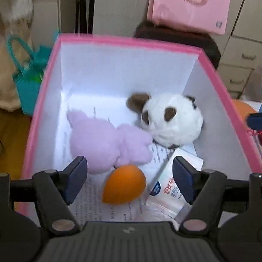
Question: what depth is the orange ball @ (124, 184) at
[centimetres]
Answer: About 23.3 centimetres from the camera.

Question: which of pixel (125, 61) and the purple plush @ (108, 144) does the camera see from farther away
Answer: I think pixel (125, 61).

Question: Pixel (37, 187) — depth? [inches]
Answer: Estimated at 3.5 inches.

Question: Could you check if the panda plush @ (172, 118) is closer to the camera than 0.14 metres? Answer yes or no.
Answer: No

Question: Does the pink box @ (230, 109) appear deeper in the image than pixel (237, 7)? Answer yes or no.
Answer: No

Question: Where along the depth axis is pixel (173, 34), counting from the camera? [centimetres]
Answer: Estimated at 79.5 centimetres.

